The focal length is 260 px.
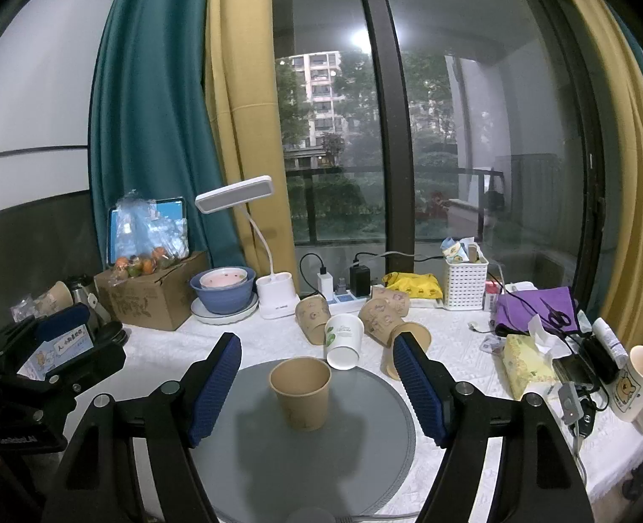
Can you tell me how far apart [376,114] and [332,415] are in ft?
2.342

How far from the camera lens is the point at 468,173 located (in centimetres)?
64.3

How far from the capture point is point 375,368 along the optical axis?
40.1 centimetres

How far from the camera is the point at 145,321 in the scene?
0.521 meters

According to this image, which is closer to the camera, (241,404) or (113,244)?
(241,404)

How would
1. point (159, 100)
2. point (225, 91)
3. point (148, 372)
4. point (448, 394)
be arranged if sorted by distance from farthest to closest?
point (159, 100), point (225, 91), point (148, 372), point (448, 394)

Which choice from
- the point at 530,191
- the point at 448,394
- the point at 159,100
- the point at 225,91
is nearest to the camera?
the point at 448,394

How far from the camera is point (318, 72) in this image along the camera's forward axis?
1.983ft

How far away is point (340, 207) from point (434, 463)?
647 millimetres

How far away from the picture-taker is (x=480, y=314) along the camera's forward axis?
0.504 meters

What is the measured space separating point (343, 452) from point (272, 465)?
0.086 m

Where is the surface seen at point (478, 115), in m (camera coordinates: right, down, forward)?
(0.466, -0.433, 0.583)

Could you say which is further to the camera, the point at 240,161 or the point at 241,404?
the point at 240,161

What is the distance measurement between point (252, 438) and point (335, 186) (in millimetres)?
631

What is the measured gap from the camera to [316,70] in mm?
601

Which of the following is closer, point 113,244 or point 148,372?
point 148,372

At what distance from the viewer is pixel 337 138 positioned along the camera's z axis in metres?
0.668

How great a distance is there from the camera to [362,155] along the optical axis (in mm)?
678

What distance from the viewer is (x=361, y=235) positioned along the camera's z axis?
2.456 ft

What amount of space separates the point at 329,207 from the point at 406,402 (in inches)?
21.63

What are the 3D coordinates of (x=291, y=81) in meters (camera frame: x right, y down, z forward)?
(-0.083, -0.516, 0.615)

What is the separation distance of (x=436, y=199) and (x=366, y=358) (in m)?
0.484

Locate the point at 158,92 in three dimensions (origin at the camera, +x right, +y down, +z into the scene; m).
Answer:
(-0.447, -0.470, 0.503)
